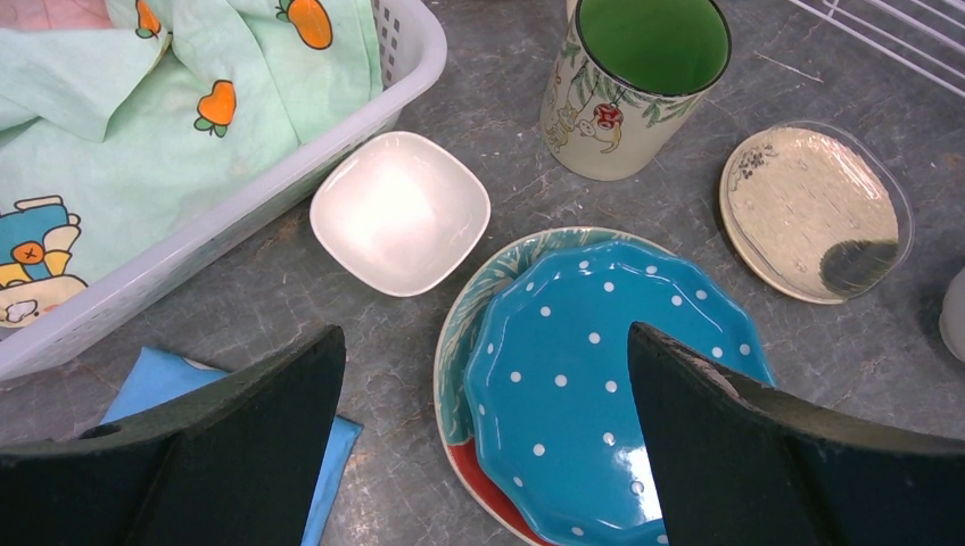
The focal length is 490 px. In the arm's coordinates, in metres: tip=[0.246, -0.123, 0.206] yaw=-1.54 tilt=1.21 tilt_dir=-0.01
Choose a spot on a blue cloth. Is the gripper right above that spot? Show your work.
Blue cloth: at (165, 375)
Spot straight below the gripper: (457, 390)
Error right in the image ≈ -0.181 m
Error up in the image ≈ 0.008 m
Image right, in the arm's axes = (cos(yaw), sin(yaw)) = (cos(-1.54), sin(-1.54)) = (0.031, -1.000)
Image up, in the arm's axes = (-sin(yaw), cos(yaw)) = (1.000, 0.031)
Move = error right * image right + error up * image up = -0.181 * (0.031, -1.000) + 0.008 * (1.000, 0.031) = (0.002, 0.181) m
Target = tip + move = (0.246, -0.123) + (0.002, 0.181) = (0.248, 0.058) m
Length of the move = sqrt(0.002^2 + 0.181^2) = 0.181 m
Lined up (within 0.02 m)? 0.181 >= 0.02, so no
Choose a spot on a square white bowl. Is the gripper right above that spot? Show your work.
Square white bowl: at (399, 204)
Spot straight below the gripper: (457, 390)
Error right in the image ≈ -0.042 m
Error up in the image ≈ 0.125 m
Image right, in the arm's axes = (cos(yaw), sin(yaw)) = (cos(-1.54), sin(-1.54)) = (0.031, -1.000)
Image up, in the arm's axes = (-sin(yaw), cos(yaw)) = (1.000, 0.031)
Move = error right * image right + error up * image up = -0.042 * (0.031, -1.000) + 0.125 * (1.000, 0.031) = (0.124, 0.046) m
Target = tip + move = (0.246, -0.123) + (0.124, 0.046) = (0.370, -0.077) m
Length of the move = sqrt(0.124^2 + 0.046^2) = 0.132 m
Lined up (within 0.02 m)? 0.132 >= 0.02, so no
